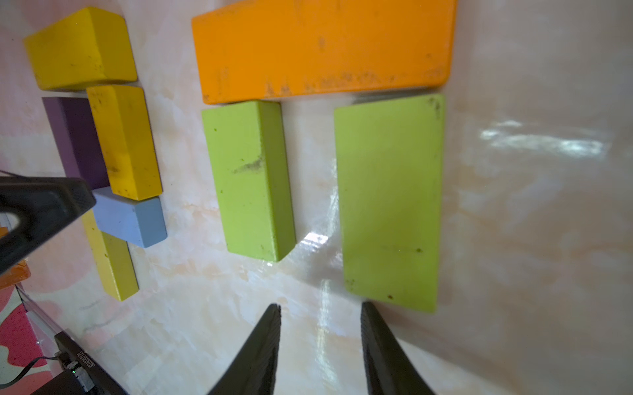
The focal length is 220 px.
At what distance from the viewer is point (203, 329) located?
0.164 metres

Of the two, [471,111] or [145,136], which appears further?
[145,136]

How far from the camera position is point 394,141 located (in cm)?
6.1

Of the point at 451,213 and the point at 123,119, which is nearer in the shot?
the point at 451,213

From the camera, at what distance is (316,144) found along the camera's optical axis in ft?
0.296

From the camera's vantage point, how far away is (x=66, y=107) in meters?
0.146

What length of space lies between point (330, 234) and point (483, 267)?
55 mm

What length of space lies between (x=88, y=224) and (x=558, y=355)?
283 millimetres

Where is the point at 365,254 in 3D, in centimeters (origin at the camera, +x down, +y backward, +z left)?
(1.9, -7.3, -1.6)

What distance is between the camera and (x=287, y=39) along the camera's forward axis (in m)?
0.068

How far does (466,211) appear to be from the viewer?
7.2 centimetres

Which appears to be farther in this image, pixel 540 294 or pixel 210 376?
pixel 210 376

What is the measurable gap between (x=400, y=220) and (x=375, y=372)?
0.056 meters

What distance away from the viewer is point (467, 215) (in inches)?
2.86

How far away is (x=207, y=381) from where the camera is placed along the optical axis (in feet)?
0.599

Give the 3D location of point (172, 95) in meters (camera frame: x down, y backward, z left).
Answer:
(-0.049, -0.118, 0.077)

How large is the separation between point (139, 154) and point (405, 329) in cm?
16.2

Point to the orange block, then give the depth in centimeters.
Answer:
(321, 47), 6.4 centimeters
